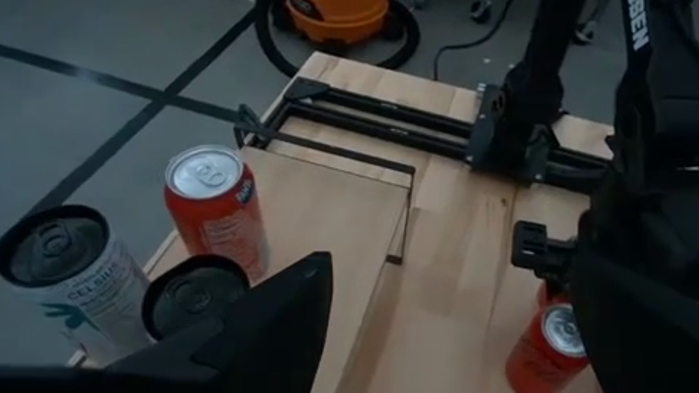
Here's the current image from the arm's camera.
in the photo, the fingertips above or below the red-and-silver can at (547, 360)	above
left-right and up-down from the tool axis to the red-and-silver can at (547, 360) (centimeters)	right by 11.8, then down by 24.7
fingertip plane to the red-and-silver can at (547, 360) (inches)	10.8
